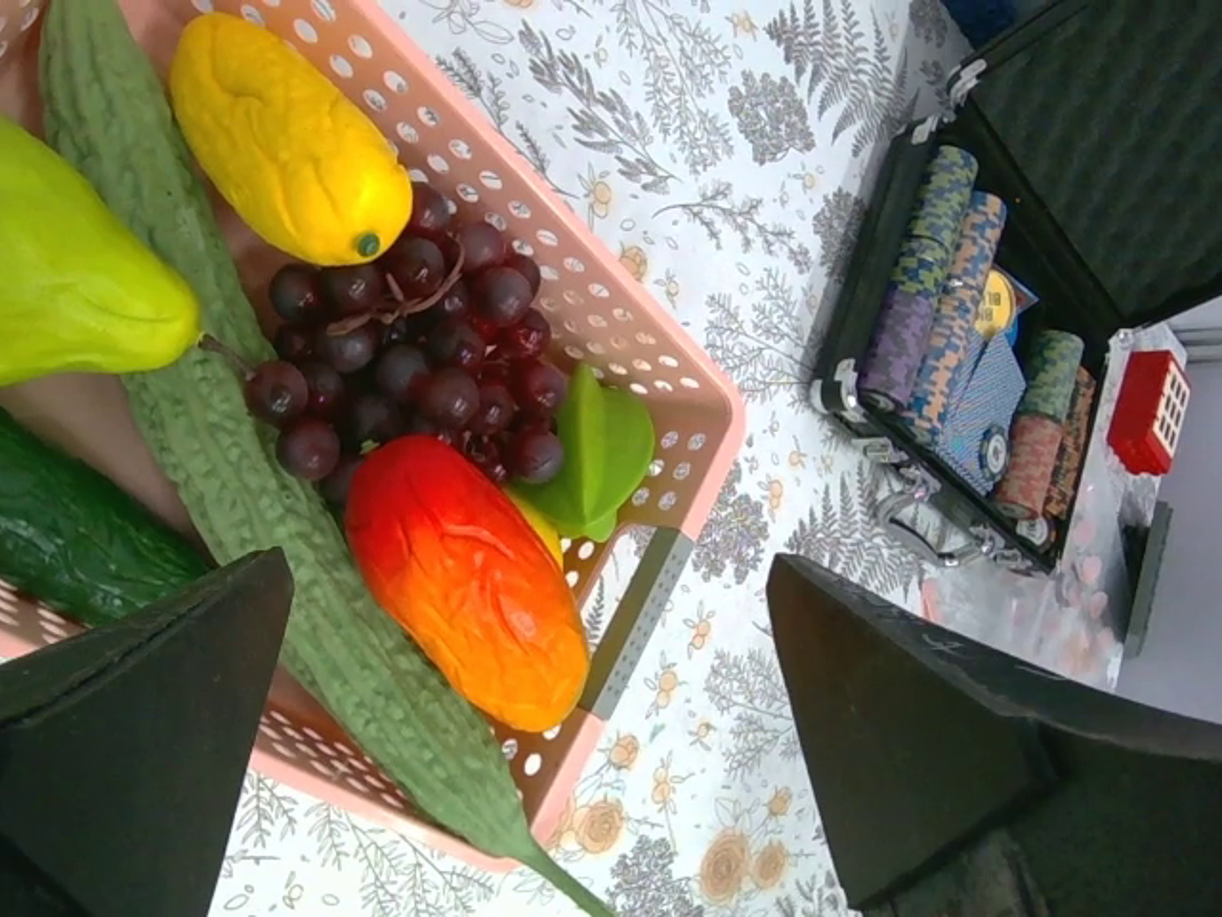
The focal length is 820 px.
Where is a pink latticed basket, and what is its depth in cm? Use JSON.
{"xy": [526, 211], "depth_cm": 29.4}
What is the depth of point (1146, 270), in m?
0.621
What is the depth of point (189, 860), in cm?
10.8
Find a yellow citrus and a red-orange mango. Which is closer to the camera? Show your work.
Yellow citrus: pixel (287, 134), depth ≈ 22.0 cm
Red-orange mango: pixel (468, 574), depth ≈ 24.6 cm
Depths: 22.0 < 24.6
Closer: yellow citrus
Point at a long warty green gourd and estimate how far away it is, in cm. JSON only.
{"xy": [277, 516], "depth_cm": 26.2}
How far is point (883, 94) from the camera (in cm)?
53.5
